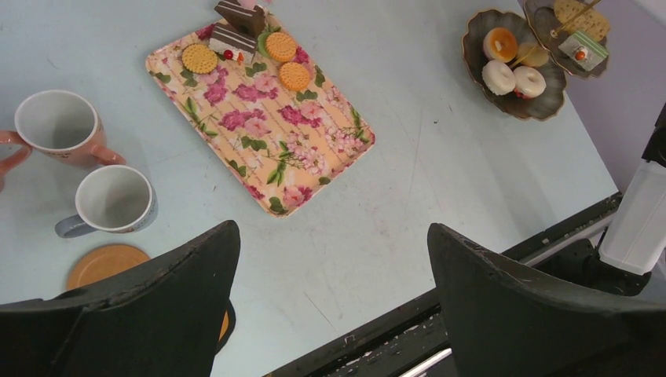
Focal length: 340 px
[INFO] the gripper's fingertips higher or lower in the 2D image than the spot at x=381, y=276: higher
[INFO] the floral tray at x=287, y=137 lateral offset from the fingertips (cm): left: 6.7
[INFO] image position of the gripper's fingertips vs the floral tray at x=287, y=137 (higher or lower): lower
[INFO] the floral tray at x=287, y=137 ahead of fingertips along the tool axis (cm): 29.9
